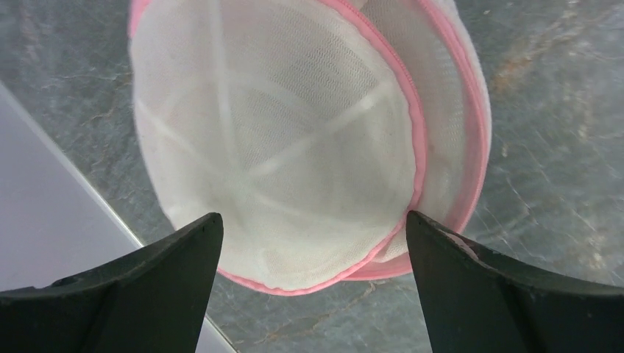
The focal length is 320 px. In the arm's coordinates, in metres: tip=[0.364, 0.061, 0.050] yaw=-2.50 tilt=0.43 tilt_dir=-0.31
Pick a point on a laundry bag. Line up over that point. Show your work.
Laundry bag: pixel (313, 119)
Going straight down, the gripper lands at: (312, 217)
Offset right in the picture: about 0.001 m
Offset up in the picture: about 0.048 m
Picture right, in the arm's axes = (cos(yaw), sin(yaw)) = (cos(-2.50), sin(-2.50)) = (-0.801, -0.598)
Picture up, in the arm's axes = (-sin(yaw), cos(yaw)) = (0.598, -0.801)
Move = offset right * picture right + offset up * picture up = 0.001 * (-0.801, -0.598) + 0.048 * (0.598, -0.801) = (0.028, -0.039) m
Goal = tip + move = (0.364, 0.061) + (0.028, -0.039) = (0.392, 0.022) m
Distance to move = sqrt(0.028^2 + (-0.039)^2) = 0.048 m
Lined up to begin with (within 0.02 m)? 0.048 >= 0.02, so no
